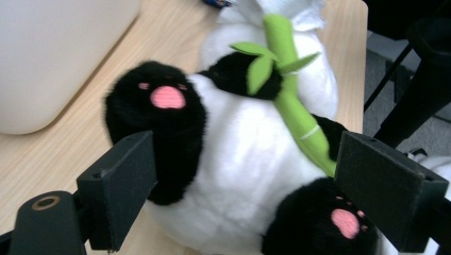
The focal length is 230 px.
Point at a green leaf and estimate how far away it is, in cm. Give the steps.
Position in the image: (259, 71)
Endpoints: (249, 92), (267, 56)
Size in the image = sqrt((267 - 249)^2 + (92 - 56)^2) = 40 px
True size: about 2.6 cm
Distance from the camera = focal length * true size / size in the image = 230 * 2.6 / 40 = 14.9 cm
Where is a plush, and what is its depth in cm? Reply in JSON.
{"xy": [246, 198], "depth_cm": 13.0}
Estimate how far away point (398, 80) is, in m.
1.329
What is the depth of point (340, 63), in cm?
33.7
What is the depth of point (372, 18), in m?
1.164
